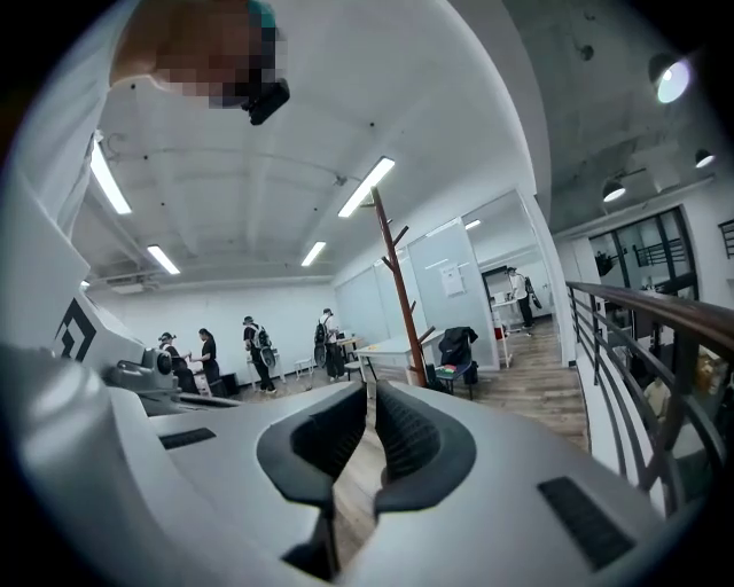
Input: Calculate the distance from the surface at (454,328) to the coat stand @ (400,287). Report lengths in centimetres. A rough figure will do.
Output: 174 centimetres.
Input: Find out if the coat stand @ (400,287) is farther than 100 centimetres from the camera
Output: No.
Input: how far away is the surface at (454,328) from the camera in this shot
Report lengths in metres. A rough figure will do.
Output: 2.06 metres.
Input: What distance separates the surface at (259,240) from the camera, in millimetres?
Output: 4017 millimetres.
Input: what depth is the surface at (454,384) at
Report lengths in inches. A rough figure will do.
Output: 86 inches.
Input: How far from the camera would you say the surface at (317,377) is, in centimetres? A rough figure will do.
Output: 405 centimetres.
